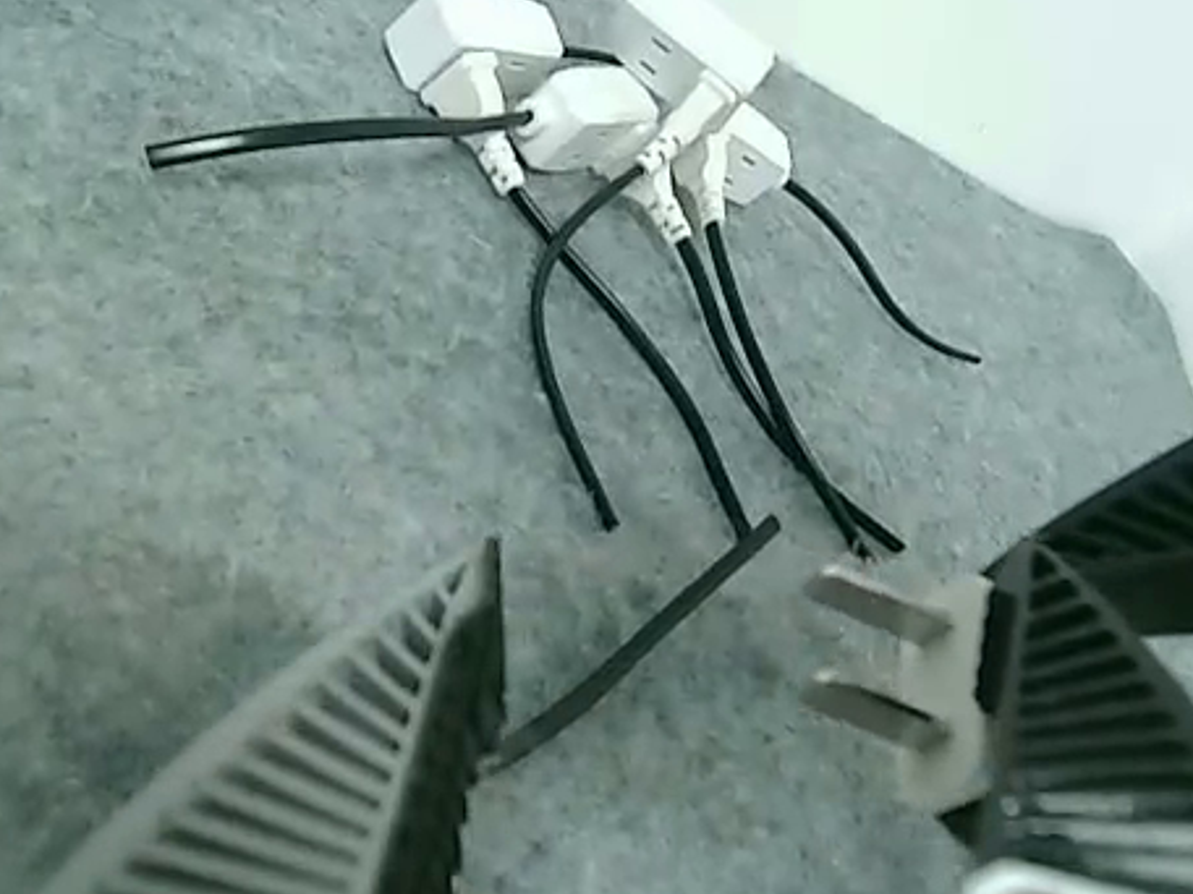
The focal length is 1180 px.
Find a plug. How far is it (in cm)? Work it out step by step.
Location: (592, 111)
Edge pixels: (586, 66), (586, 168)
Size in pixels = 168 - 66 = 102 px
True size ≈ 3.4 cm
Distance from the camera = focal length * true size / size in pixels = 1180 * 3.4 / 102 = 39.3 cm
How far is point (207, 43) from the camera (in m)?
0.30
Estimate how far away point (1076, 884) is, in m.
0.07
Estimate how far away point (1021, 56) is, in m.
0.61
